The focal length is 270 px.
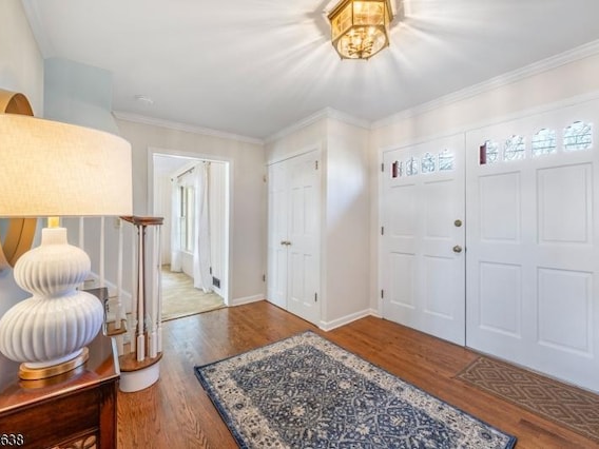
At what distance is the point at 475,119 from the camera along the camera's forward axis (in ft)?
7.82

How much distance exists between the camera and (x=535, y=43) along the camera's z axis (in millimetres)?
1784

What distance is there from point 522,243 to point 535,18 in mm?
1529

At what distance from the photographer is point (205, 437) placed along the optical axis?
4.83 ft

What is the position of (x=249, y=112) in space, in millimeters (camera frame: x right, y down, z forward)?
(-543, -1222, 2927)

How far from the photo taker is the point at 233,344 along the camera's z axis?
8.34 ft

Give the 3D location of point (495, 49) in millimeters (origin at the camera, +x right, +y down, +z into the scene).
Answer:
(1362, -1222, 1844)

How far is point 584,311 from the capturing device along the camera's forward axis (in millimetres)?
1837

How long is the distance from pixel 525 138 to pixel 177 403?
319 cm

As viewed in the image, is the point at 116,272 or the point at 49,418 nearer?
the point at 49,418

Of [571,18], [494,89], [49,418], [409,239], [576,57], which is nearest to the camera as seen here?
[49,418]

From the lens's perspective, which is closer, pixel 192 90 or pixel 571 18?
pixel 571 18

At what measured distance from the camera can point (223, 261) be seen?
3947 mm

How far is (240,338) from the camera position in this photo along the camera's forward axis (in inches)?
104

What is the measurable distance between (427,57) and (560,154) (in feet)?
3.96

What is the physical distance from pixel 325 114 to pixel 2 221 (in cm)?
257

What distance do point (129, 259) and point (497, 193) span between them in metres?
3.71

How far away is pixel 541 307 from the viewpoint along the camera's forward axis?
2021 mm

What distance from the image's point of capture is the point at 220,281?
13.5 ft

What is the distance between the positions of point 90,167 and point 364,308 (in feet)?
10.1

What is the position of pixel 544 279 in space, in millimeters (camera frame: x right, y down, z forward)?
(1863, 420, 2007)

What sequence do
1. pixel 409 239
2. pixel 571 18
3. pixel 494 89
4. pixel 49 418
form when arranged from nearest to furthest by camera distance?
1. pixel 49 418
2. pixel 571 18
3. pixel 494 89
4. pixel 409 239

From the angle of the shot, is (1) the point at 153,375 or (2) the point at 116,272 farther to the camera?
(2) the point at 116,272
